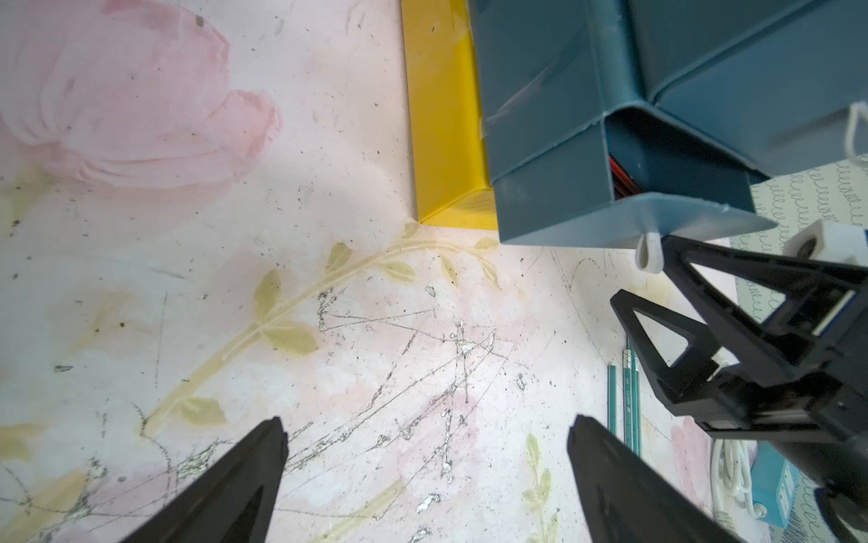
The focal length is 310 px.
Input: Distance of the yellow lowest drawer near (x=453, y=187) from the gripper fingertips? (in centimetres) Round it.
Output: Roughly 13 cm.
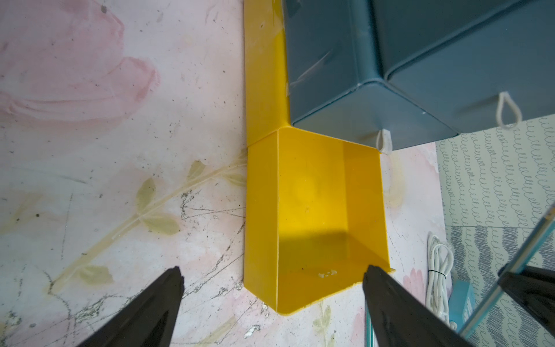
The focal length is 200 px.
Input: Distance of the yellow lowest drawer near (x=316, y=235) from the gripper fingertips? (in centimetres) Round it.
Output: Roughly 18 cm.
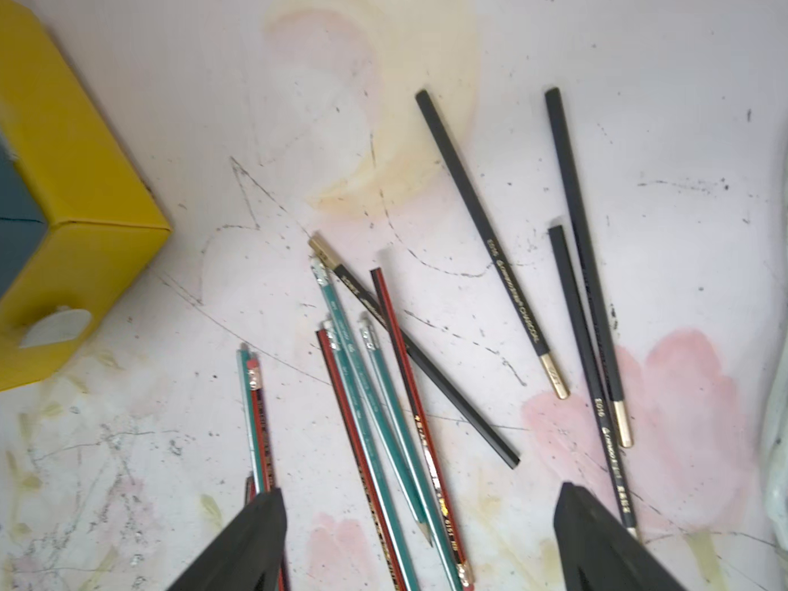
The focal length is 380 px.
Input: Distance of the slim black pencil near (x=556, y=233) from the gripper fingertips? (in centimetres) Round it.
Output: Roughly 15 cm.
